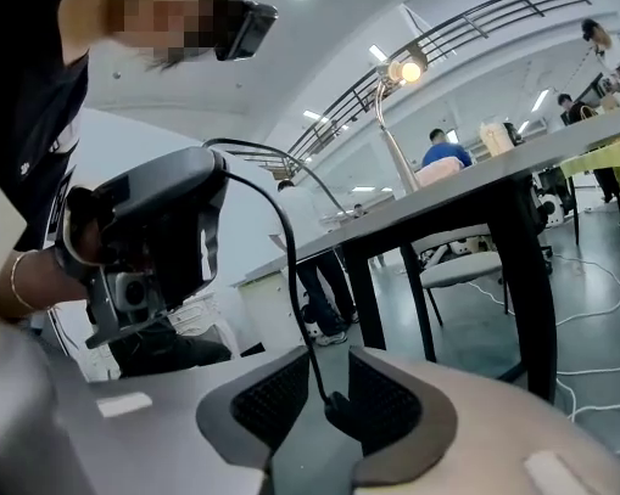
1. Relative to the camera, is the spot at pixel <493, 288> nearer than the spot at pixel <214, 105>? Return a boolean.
True
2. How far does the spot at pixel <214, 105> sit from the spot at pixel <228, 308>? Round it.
About 19 feet
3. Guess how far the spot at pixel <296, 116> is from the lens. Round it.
About 18 feet
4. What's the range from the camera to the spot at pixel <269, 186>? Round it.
About 8 feet
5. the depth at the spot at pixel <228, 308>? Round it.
About 6 feet
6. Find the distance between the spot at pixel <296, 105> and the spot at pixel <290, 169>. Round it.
About 7 feet
